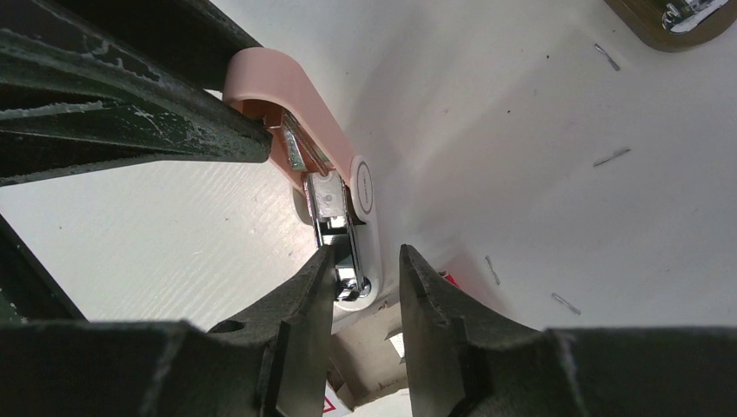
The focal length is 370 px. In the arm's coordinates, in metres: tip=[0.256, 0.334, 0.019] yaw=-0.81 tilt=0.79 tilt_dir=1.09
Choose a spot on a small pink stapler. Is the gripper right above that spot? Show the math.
Small pink stapler: at (269, 91)
Going straight down, the gripper lands at: (370, 249)
Offset right in the image ≈ -0.008 m
Offset up in the image ≈ 0.054 m
Image right, in the arm's axes = (cos(yaw), sin(yaw)) = (cos(-0.81), sin(-0.81)) = (0.689, -0.724)
Image up, in the arm's axes = (-sin(yaw), cos(yaw)) = (0.724, 0.689)
Move = offset right · image right + offset up · image up = -0.008 · (0.689, -0.724) + 0.054 · (0.724, 0.689) = (0.034, 0.043) m
Goal = tip + move = (0.256, 0.334) + (0.034, 0.043) = (0.290, 0.377) m
Distance to move = √(0.034² + 0.043²) = 0.055 m
Lined up (within 0.02 m)? 0.055 ≥ 0.02, so no
